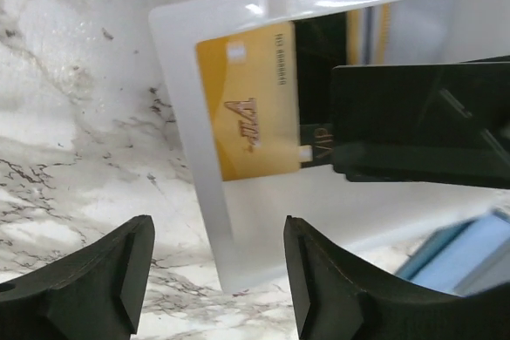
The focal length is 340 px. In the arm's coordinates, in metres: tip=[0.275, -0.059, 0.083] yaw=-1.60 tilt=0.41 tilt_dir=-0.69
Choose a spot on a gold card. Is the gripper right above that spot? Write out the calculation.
Gold card: at (248, 98)
Going straight down, the gripper lands at: (218, 224)
Error right in the picture ≈ 0.029 m
Error up in the picture ≈ 0.037 m
Picture right, in the arm's axes = (cos(yaw), sin(yaw)) = (cos(-1.60), sin(-1.60)) = (-0.029, -1.000)
Picture up, in the arm's axes = (-sin(yaw), cos(yaw)) = (1.000, -0.029)
Move = error right * picture right + error up * picture up = 0.029 * (-0.029, -1.000) + 0.037 * (1.000, -0.029) = (0.036, -0.030) m
Target = tip + move = (0.275, -0.059) + (0.036, -0.030) = (0.311, -0.089) m
Distance to move = sqrt(0.036^2 + (-0.030)^2) = 0.047 m
Lined up (within 0.02 m)? 0.047 >= 0.02, so no
